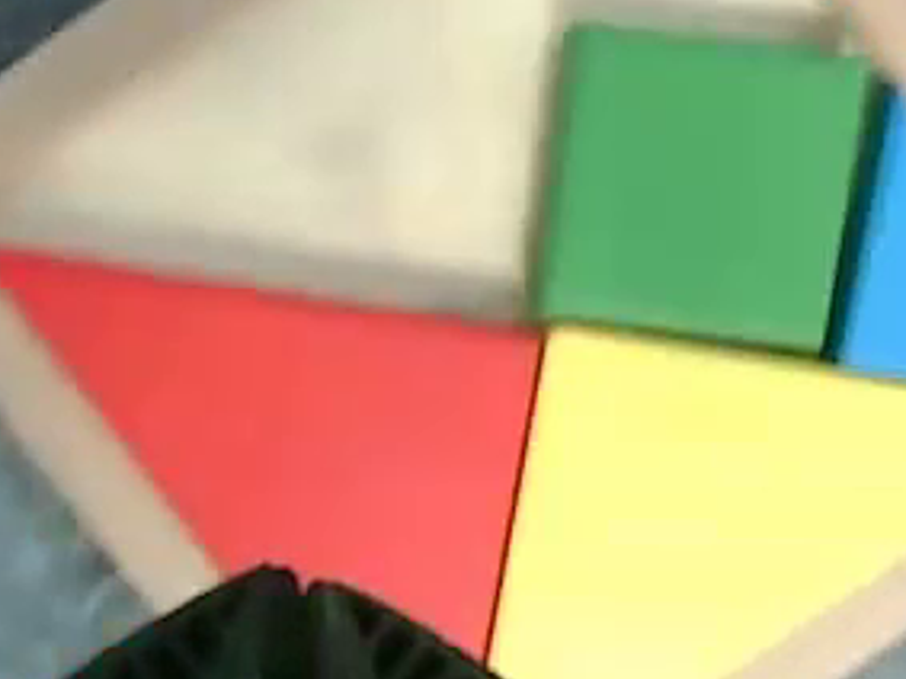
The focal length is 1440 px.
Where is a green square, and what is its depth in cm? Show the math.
Pixel: (702, 155)
Opposite edges: (551, 170), (850, 204)
Apparent size = sqrt((850 - 551)^2 + (204 - 170)^2) = 301 px
True size: about 3.6 cm
Depth = focal length * true size / apparent size = 1440 * 3.6 / 301 = 17.2 cm
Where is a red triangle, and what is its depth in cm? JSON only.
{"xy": [334, 443], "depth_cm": 17.6}
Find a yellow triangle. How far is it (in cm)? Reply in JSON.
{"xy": [718, 498], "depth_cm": 17.7}
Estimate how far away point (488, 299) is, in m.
0.181
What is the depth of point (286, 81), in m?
0.178
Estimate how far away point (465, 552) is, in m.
0.178
